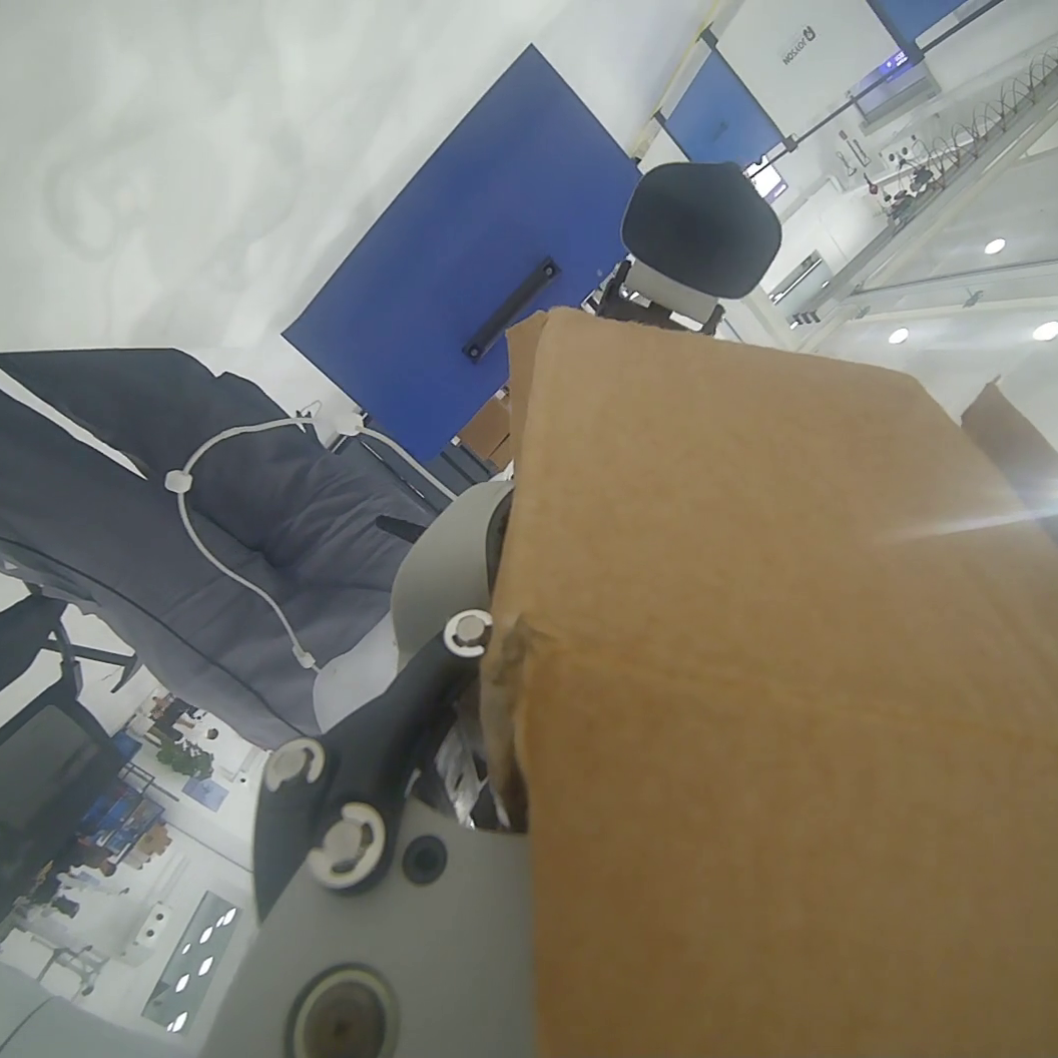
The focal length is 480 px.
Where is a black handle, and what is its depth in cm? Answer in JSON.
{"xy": [549, 270], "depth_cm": 51.2}
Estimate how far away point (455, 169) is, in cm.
44.2
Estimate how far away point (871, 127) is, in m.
4.507
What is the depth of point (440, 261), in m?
0.482
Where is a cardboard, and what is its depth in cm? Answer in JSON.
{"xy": [754, 780], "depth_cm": 5.9}
